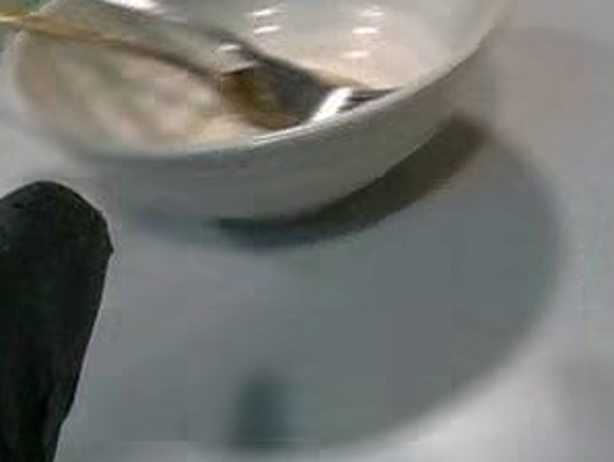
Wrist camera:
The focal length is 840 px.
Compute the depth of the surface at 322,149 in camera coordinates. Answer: 7.9in
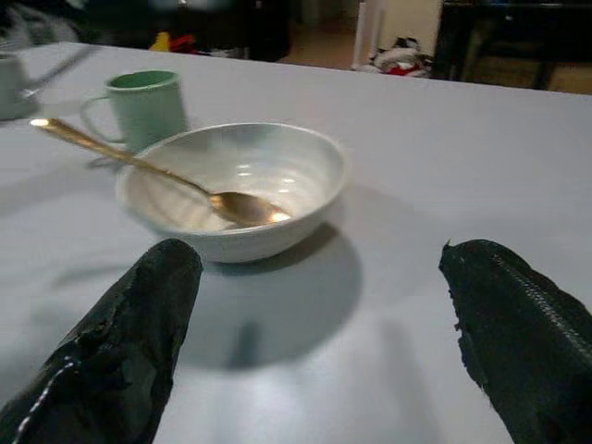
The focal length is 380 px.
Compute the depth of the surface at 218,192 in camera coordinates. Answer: 12.2in
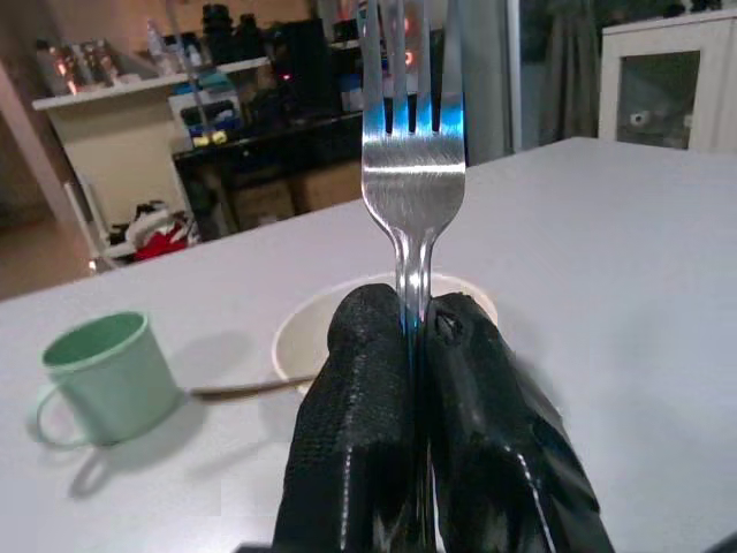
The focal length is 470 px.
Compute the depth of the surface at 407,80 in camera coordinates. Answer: 4.5in
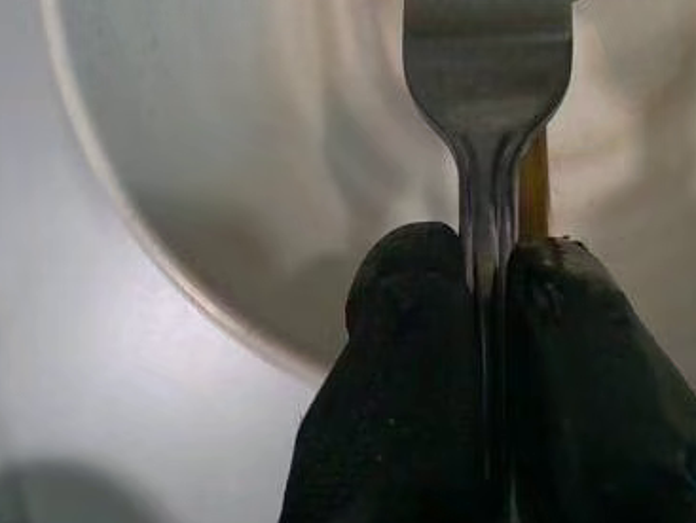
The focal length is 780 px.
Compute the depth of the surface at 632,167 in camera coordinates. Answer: 5.7in
